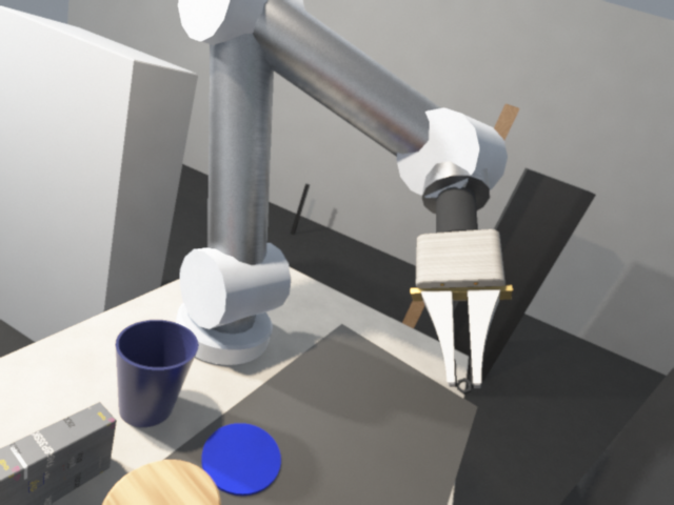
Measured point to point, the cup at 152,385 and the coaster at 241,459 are 5.1 inches apart.
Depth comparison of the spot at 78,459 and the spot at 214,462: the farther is the spot at 214,462.
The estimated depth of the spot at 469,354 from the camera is 96.0 inches.
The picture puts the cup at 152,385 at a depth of 15.8 inches.
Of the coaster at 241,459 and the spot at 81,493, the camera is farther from the coaster at 241,459.
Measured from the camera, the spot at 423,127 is 19.4 inches away.
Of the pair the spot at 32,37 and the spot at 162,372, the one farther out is the spot at 32,37.
